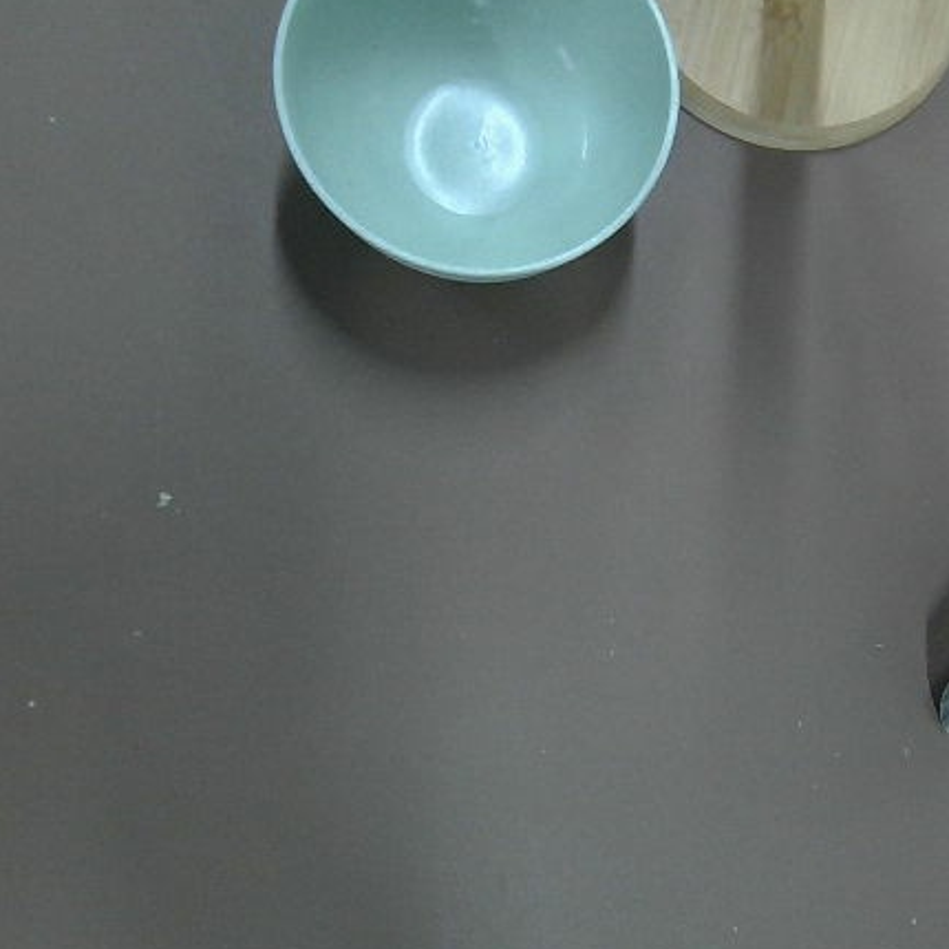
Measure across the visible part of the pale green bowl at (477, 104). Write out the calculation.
True size ≈ 13.1 cm
Edges: (281, 118), (676, 118)
Size in pixels = 676 - 281 = 395 px
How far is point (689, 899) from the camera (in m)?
0.381
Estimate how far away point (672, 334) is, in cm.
39.8
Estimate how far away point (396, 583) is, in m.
0.377
